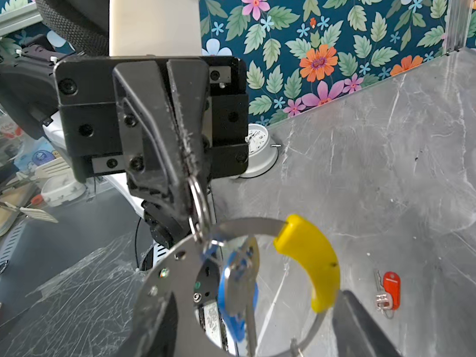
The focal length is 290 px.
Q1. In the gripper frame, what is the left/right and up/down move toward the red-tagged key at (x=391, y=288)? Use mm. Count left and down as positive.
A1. [-188, 263]

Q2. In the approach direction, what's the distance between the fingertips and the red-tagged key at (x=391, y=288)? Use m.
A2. 0.205

